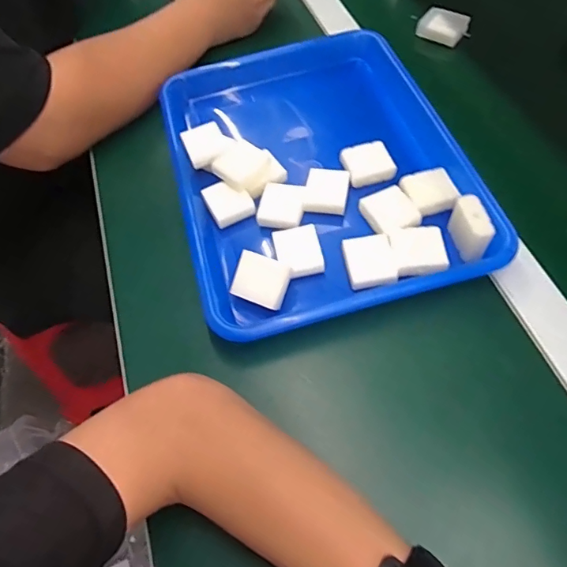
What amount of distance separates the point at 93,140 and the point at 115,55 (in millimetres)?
86

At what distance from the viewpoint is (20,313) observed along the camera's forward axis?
68.5 cm

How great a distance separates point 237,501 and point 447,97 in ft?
4.642

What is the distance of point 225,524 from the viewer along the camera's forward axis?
10.60 inches

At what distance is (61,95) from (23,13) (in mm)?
156

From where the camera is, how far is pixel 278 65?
54.6 cm

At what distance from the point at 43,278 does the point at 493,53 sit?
1.285m

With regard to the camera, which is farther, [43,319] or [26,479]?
[43,319]

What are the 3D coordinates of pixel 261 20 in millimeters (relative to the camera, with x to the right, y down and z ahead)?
(-26, -318, 588)

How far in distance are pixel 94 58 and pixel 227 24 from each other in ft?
0.534

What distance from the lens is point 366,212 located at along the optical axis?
1.357 ft

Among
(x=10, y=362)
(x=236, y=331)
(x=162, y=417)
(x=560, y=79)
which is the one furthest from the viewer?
(x=560, y=79)

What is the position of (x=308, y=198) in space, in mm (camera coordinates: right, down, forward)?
(22, -75, 431)

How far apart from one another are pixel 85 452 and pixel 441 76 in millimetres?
1436

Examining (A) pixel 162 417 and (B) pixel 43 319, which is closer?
(A) pixel 162 417

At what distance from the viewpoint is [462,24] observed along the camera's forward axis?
0.555 metres

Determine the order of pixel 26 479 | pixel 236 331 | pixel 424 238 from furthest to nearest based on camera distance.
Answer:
pixel 424 238 > pixel 236 331 > pixel 26 479

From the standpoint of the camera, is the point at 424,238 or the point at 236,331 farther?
the point at 424,238

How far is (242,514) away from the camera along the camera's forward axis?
268mm

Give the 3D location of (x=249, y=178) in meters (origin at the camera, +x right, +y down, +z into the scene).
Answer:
(-0.031, -0.093, 0.434)

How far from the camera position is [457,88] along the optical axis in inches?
55.02

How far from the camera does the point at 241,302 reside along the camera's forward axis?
0.388 m

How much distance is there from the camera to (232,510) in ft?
0.882
